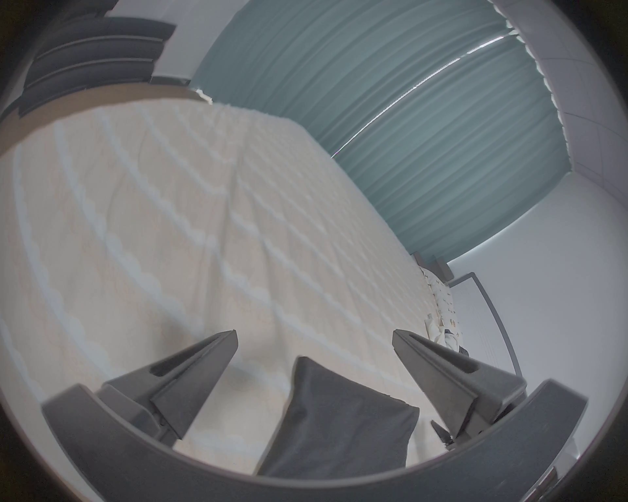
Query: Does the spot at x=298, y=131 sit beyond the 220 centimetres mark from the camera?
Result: No
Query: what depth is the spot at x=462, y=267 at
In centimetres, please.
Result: 143.7 centimetres
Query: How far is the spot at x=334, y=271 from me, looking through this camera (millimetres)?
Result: 342 millimetres
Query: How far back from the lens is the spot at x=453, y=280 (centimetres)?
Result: 141.6 centimetres
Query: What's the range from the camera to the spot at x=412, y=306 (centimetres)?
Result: 64.6 centimetres
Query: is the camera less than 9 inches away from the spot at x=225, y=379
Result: Yes
